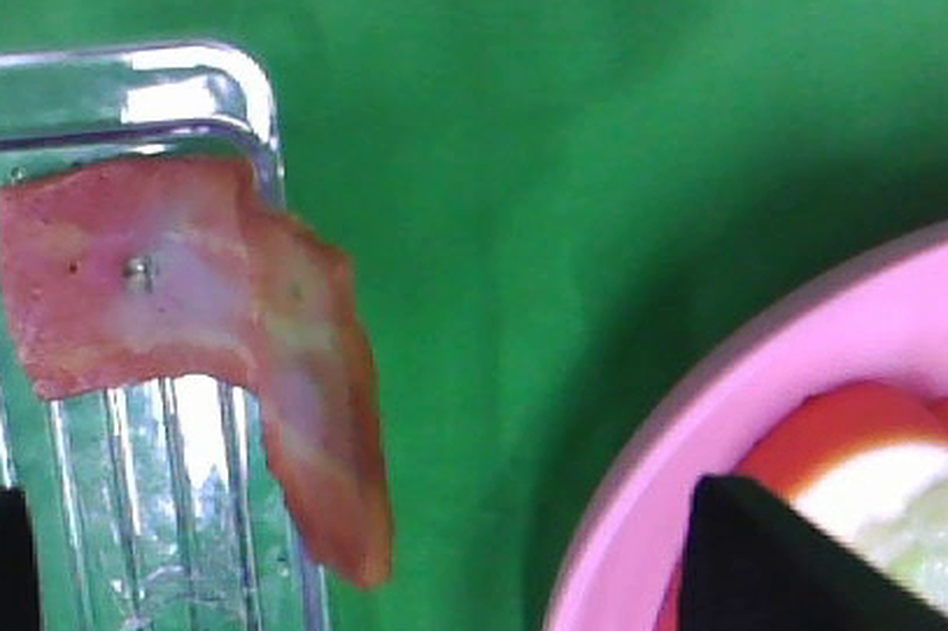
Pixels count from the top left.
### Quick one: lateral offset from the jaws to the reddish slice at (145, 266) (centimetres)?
3.8 left

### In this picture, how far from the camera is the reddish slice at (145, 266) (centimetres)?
21.4

